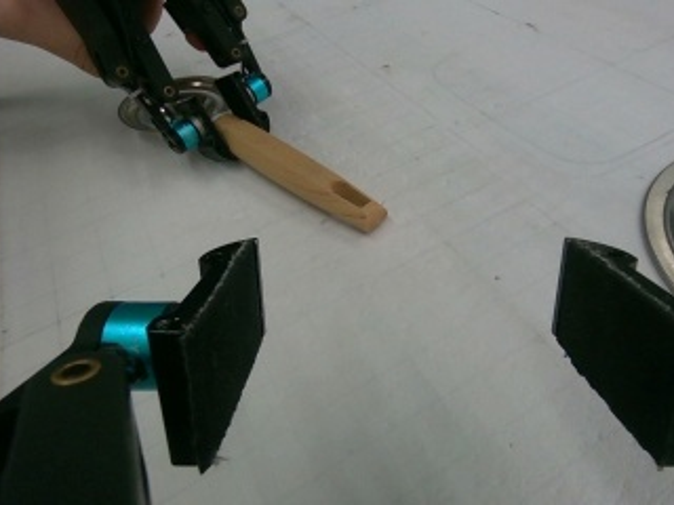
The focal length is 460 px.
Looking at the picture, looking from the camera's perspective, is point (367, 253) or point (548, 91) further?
point (548, 91)

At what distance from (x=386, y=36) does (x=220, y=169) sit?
0.598ft

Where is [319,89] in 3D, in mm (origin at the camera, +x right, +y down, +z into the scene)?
(-12, -112, 313)

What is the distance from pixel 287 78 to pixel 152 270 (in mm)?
179

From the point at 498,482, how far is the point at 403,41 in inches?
12.24

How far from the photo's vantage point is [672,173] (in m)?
0.212

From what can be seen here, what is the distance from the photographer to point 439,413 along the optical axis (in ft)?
0.511

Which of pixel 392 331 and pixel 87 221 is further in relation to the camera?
pixel 87 221

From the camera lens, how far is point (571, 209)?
209mm

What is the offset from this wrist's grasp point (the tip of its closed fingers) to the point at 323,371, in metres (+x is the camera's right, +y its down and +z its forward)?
(-0.020, 0.038, 0.061)

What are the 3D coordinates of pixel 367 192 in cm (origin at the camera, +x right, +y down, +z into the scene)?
(1.6, -3.1, 23.6)

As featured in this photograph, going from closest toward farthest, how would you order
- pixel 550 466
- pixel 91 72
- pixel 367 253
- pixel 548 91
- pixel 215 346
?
pixel 215 346 < pixel 550 466 < pixel 367 253 < pixel 91 72 < pixel 548 91

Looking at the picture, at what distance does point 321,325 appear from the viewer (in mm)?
187

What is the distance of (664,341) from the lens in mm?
68

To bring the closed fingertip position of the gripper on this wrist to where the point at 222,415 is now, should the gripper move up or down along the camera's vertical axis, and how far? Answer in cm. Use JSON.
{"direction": "down", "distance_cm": 2.2}

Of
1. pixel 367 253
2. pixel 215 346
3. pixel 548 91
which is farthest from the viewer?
pixel 548 91

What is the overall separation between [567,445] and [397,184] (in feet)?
0.470

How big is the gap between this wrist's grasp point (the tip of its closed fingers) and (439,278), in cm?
8.7

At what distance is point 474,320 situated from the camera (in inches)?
6.99

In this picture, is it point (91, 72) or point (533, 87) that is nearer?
point (91, 72)

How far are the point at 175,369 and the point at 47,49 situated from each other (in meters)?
0.254

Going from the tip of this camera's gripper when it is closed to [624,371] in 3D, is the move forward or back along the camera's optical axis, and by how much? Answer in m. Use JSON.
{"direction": "back", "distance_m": 0.034}

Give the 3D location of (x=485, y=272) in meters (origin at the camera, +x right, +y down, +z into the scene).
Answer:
(0.064, 0.008, 0.192)

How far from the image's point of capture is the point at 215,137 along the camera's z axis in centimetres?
25.8

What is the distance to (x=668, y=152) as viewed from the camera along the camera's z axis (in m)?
0.226

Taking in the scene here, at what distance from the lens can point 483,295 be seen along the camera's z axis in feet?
0.606

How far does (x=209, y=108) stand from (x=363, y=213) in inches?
4.55
